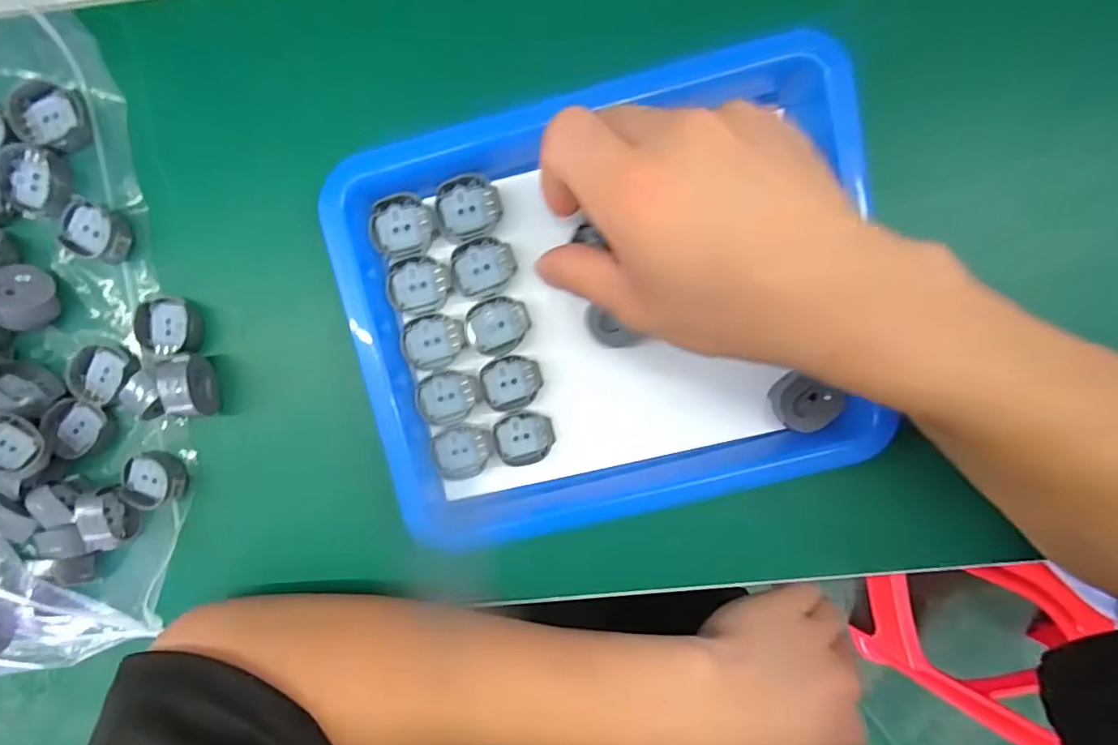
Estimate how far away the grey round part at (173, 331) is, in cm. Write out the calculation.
Edge pixels: (133, 327), (205, 327)
Actual span ≈ 3.3 cm
Span in pixels = 205 - 133 = 72 px
Focal length ≈ 540 px
Depth = focal length × actual span / span in pixels = 540 × 3.3 / 72 = 24.8 cm
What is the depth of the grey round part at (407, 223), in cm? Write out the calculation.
Edge pixels: (370, 227), (436, 227)
Actual span ≈ 2.9 cm
Span in pixels = 436 - 370 = 66 px
Depth = focal length × actual span / span in pixels = 540 × 2.9 / 66 = 23.7 cm
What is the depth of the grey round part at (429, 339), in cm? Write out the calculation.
Edge pixels: (401, 341), (465, 341)
Actual span ≈ 2.9 cm
Span in pixels = 465 - 401 = 64 px
Depth = focal length × actual span / span in pixels = 540 × 2.9 / 64 = 24.5 cm
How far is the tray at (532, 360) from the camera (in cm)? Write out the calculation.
Edge pixels: (350, 336), (871, 205)
Actual span ≈ 23.7 cm
Span in pixels = √((871 - 350)² + (336 - 205)²) = 537 px
Depth = focal length × actual span / span in pixels = 540 × 23.7 / 537 = 23.8 cm
